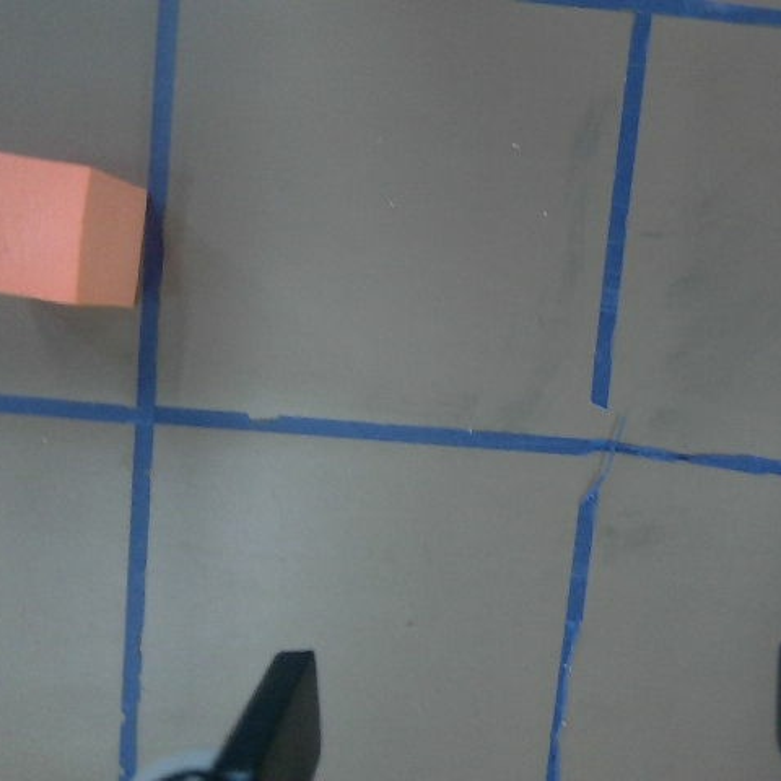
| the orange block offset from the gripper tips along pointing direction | 17.9 cm. |
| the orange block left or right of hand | Left. |
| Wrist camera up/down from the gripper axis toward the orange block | Up. |
